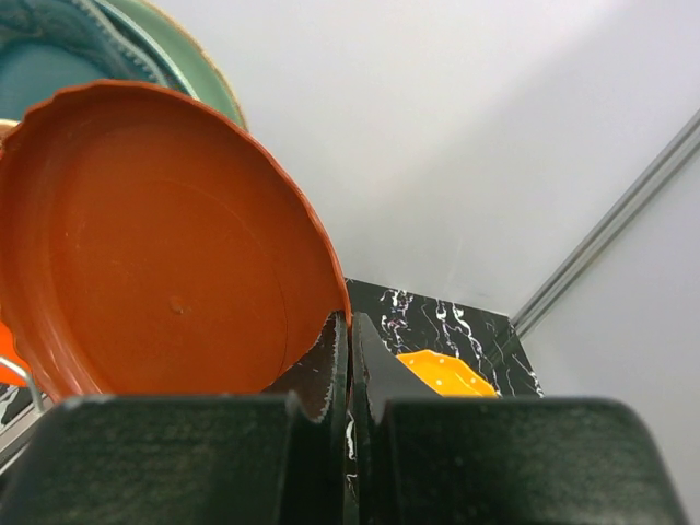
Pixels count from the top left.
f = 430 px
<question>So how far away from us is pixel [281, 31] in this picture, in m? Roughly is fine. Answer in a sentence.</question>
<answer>The range from the camera to pixel [281, 31] is 0.47m.</answer>
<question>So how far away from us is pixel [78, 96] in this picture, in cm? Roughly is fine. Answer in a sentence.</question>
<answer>The camera sees pixel [78, 96] at a depth of 15cm.</answer>
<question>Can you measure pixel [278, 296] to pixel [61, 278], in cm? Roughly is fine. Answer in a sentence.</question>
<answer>The actual distance between pixel [278, 296] and pixel [61, 278] is close to 11cm.</answer>
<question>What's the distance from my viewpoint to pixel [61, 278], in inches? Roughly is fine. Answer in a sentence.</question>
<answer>From the viewpoint of this photo, pixel [61, 278] is 8in away.</answer>
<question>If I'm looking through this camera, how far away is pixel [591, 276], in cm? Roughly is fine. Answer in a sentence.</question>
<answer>The z-distance from the camera to pixel [591, 276] is 70cm.</answer>
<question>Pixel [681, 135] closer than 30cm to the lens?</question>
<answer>No.</answer>
